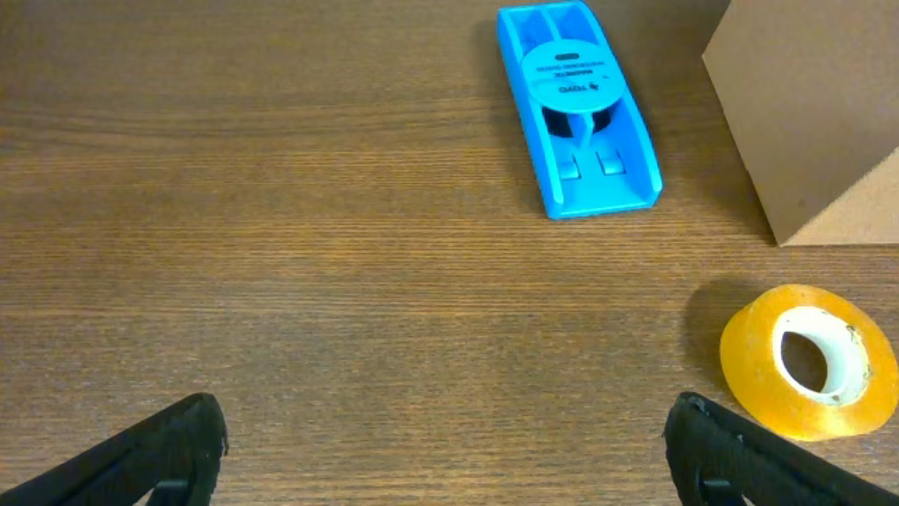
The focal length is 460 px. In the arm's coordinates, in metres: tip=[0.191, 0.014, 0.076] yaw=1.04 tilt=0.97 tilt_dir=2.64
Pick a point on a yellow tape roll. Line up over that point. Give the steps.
Yellow tape roll: pixel (847, 409)
Spot straight below the gripper: (457, 457)
Error right in the image ≈ 0.138 m
Error up in the image ≈ 0.015 m
Image right, in the arm's axes = (cos(yaw), sin(yaw)) = (cos(1.04), sin(1.04)) = (0.506, 0.862)
Image up, in the arm's axes = (-sin(yaw), cos(yaw)) = (-0.862, 0.506)
Move = error right × image right + error up × image up = 0.138 × (0.506, 0.862) + 0.015 × (-0.862, 0.506) = (0.057, 0.127) m
Target = tip + move = (0.191, 0.014) + (0.057, 0.127) = (0.248, 0.141) m
Length of the move = √(0.057² + 0.127²) = 0.139 m
Lined up already (within 0.02 m)? 0.139 ≥ 0.02, so no
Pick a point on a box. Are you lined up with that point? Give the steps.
Box: pixel (801, 56)
Spot straight below the gripper: (457, 457)
Error right in the image ≈ 0.150 m
Error up in the image ≈ 0.154 m
Image right, in the arm's axes = (cos(yaw), sin(yaw)) = (cos(1.04), sin(1.04)) = (0.506, 0.862)
Image up, in the arm's axes = (-sin(yaw), cos(yaw)) = (-0.862, 0.506)
Move = error right × image right + error up × image up = 0.150 × (0.506, 0.862) + 0.154 × (-0.862, 0.506) = (-0.057, 0.207) m
Target = tip + move = (0.191, 0.014) + (-0.057, 0.207) = (0.134, 0.221) m
Length of the move = √((-0.057)² + 0.207²) = 0.215 m
Lined up (within 0.02 m)? 0.215 ≥ 0.02, so no
